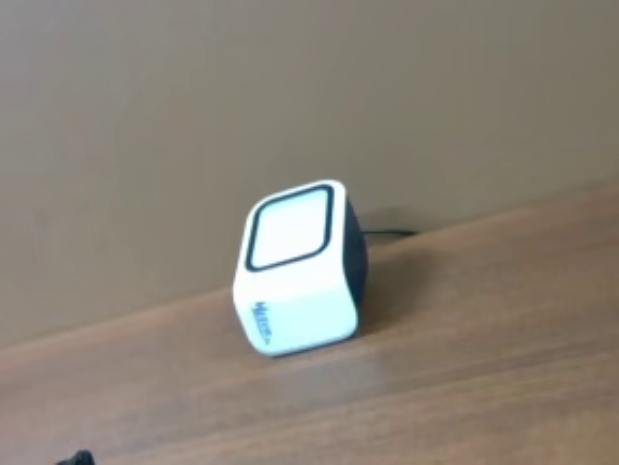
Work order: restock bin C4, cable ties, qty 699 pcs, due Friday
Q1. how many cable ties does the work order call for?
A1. The work order calls for 699 pcs.

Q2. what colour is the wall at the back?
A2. Greyish beige

Q3. The boxy white scanner at (298,264) is it farther from camera than the spot at pixel (153,1)? True or false?
A3. false

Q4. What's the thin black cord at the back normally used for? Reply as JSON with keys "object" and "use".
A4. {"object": "cable", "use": "carrying power or data to a device"}

Q5. What's the depth to the spot at pixel (350,3)? Tell me briefly.
A5. About 56.4 centimetres.

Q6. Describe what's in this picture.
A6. A small boxy white device with a dark-framed panel on its front and a cable behind it sits on a wood-grain surface against a plain wall.

